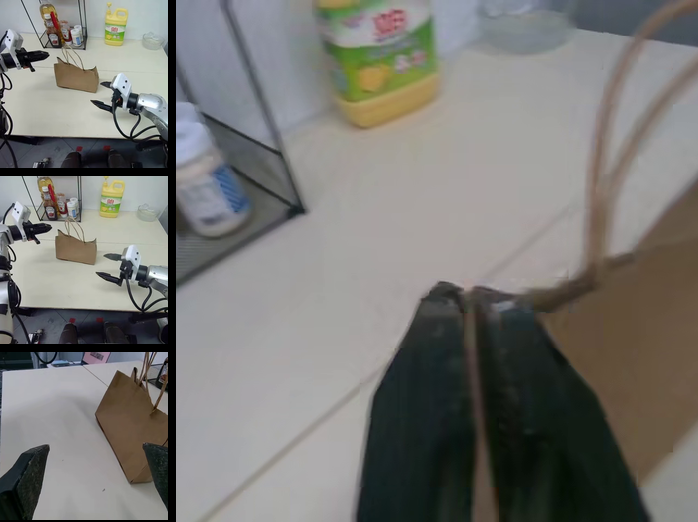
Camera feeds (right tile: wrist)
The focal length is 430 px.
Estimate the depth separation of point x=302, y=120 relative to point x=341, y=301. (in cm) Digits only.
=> 24.9
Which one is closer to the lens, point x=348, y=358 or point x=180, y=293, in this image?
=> point x=348, y=358
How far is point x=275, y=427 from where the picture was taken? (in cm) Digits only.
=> 27.6
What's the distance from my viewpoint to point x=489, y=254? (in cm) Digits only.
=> 36.9
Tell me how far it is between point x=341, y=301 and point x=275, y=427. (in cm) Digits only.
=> 10.9
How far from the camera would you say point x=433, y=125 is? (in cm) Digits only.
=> 55.1
